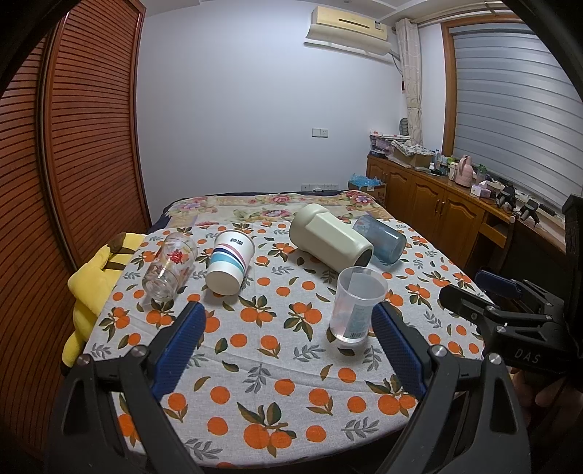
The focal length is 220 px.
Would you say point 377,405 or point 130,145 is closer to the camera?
point 377,405

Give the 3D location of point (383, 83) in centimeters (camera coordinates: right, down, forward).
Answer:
(104.0, -175.6, 186.9)

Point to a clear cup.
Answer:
[355, 305]

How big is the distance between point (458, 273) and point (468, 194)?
1.201 metres

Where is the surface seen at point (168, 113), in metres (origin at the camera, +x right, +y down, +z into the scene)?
(-1.163, -1.223, 1.657)

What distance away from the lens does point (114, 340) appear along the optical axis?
208 millimetres

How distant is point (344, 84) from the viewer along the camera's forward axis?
1847 mm

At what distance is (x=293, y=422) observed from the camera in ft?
0.529

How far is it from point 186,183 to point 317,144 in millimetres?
1402

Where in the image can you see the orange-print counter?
(277, 368)

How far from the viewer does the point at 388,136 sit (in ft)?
6.118

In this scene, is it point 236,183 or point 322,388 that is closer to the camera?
point 322,388

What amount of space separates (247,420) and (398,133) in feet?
9.290

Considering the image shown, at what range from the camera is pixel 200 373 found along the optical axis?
199mm

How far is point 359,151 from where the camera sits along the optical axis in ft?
7.403

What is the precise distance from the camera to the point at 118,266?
0.493 meters

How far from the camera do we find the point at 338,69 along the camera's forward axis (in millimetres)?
1749

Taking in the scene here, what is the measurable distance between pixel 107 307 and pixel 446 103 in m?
2.484

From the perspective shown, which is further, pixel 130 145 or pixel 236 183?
pixel 236 183
